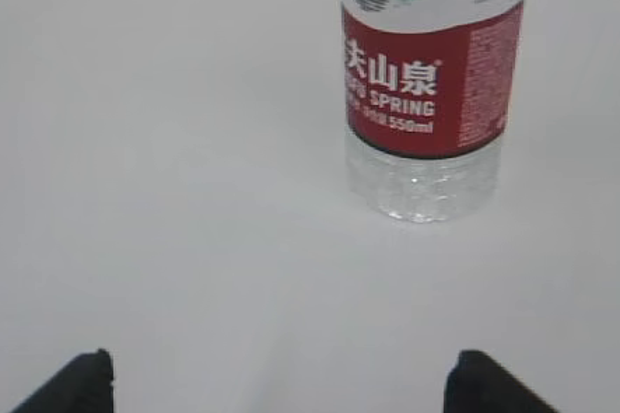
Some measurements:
Would lining up on the bottle located at <430, 76> mean heading right? yes
up or down, end-effector frame, gripper line to the bottle located at <430, 76>, how far 0.026 m up
How much farther forward along the tool axis is the bottle located at <430, 76> than the fingertips? 0.131 m
